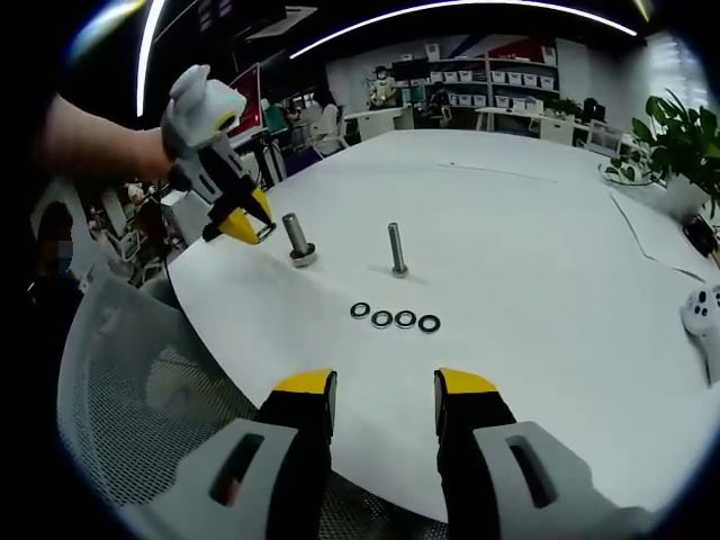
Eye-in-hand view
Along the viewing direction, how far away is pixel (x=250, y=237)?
0.229 metres.
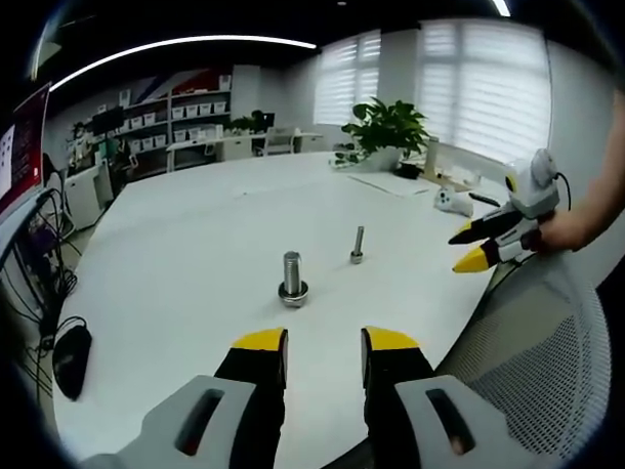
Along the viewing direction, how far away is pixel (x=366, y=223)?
0.463 metres.
